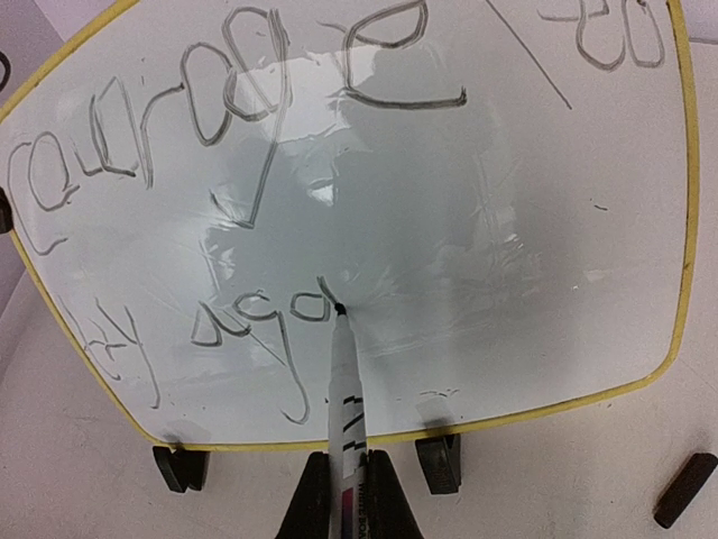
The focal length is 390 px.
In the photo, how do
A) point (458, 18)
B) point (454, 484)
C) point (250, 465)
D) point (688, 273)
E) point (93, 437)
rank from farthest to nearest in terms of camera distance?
point (93, 437) > point (250, 465) > point (454, 484) > point (688, 273) > point (458, 18)

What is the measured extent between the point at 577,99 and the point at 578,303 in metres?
0.074

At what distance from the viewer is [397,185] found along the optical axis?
4.64 inches

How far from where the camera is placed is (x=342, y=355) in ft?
0.398

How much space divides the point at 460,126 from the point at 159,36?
102mm

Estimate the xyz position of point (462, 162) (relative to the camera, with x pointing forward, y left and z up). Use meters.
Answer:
(0.112, -0.034, 0.033)

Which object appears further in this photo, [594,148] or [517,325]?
[517,325]

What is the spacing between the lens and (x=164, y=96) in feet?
0.366

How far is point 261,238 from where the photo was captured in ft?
0.435

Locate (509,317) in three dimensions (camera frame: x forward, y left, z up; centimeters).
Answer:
(13.5, -5.9, -1.8)

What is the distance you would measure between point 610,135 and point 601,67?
2.2 cm

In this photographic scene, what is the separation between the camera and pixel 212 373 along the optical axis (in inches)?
6.66

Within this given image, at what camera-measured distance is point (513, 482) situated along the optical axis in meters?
0.157

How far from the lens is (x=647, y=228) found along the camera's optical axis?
0.362 ft

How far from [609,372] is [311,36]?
0.578ft

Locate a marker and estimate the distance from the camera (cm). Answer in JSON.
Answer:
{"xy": [346, 417], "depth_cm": 9.8}

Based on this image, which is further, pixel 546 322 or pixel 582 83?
pixel 546 322

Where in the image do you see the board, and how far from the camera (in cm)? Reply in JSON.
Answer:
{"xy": [539, 225], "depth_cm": 11.7}

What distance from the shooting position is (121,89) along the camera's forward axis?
0.111 metres
